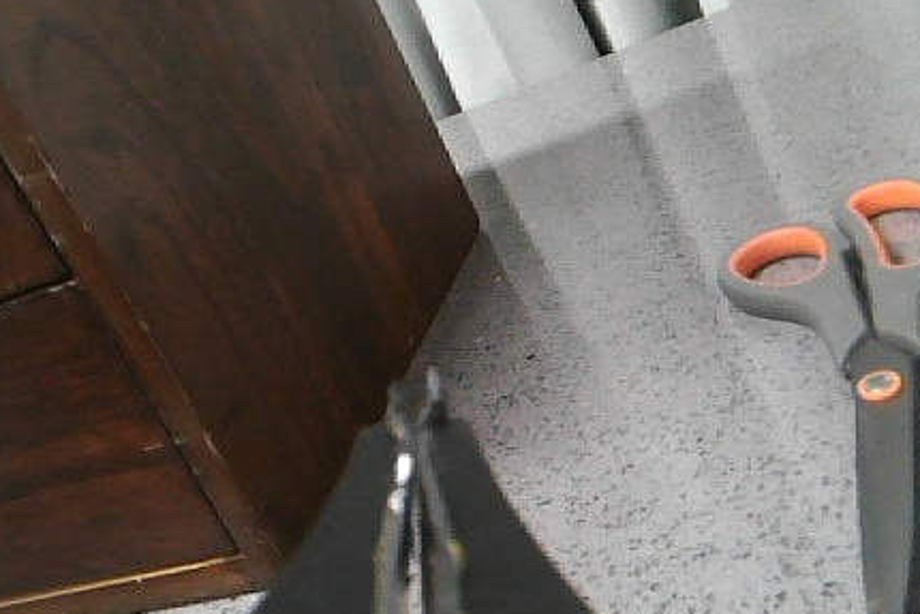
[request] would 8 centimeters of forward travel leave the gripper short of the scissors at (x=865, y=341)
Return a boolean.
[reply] true
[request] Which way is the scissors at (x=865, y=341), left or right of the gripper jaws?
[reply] Easy: right.
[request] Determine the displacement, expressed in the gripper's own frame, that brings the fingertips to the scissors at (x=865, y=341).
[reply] Move the gripper 12.7 centimeters to the right, 6.5 centimeters down and 16.1 centimeters forward.
